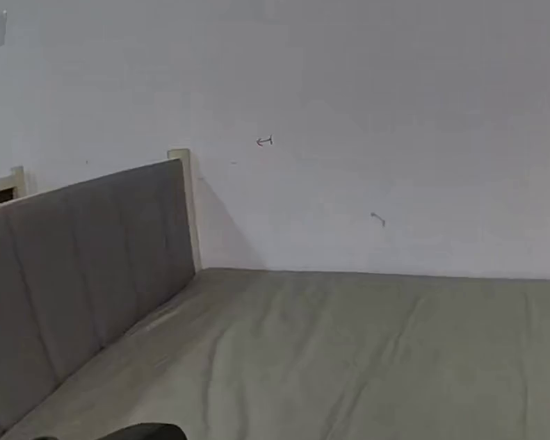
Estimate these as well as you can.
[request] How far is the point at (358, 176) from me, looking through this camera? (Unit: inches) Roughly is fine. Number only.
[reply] 43
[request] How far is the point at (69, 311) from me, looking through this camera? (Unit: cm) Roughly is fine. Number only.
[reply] 75
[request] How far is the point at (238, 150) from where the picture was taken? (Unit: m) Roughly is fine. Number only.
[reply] 1.18
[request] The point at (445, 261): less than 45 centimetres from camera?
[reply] no
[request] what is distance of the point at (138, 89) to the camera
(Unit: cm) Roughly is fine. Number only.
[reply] 125
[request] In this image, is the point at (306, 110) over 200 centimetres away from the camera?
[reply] no
